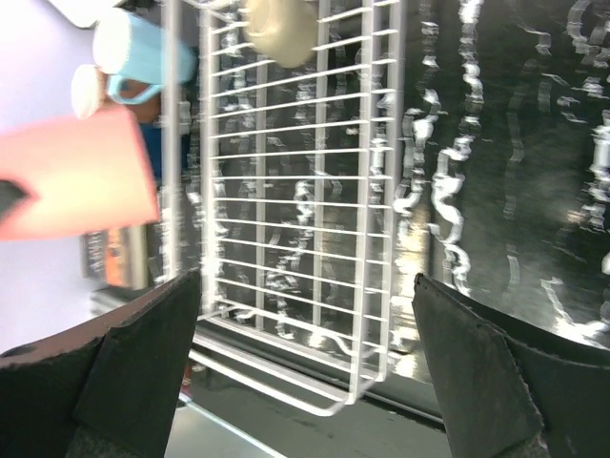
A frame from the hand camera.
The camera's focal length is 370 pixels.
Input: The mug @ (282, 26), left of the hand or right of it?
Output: left
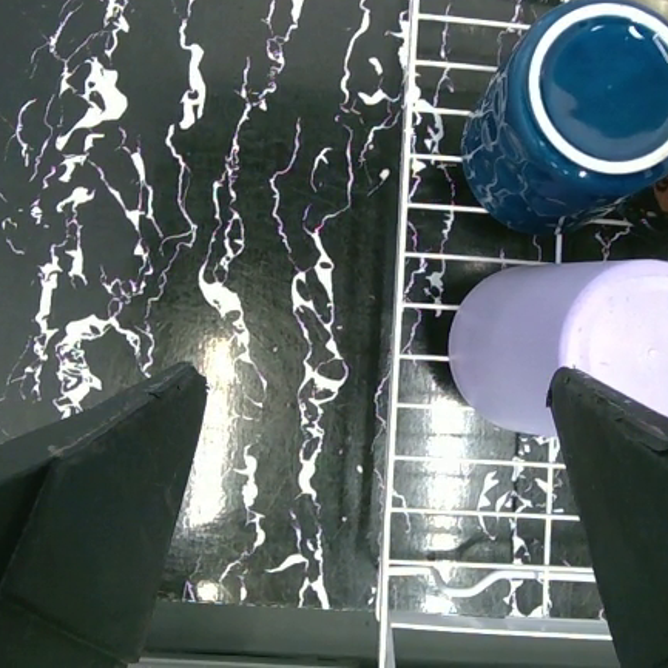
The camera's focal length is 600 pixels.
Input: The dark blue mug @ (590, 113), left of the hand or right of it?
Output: right
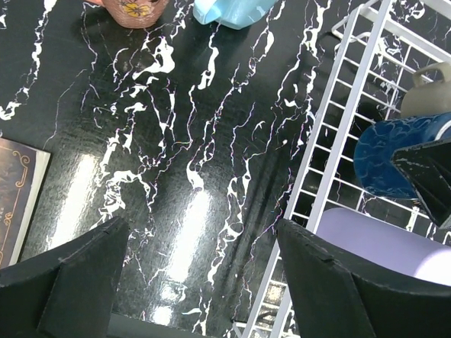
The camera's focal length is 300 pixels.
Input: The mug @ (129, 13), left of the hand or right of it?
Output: left
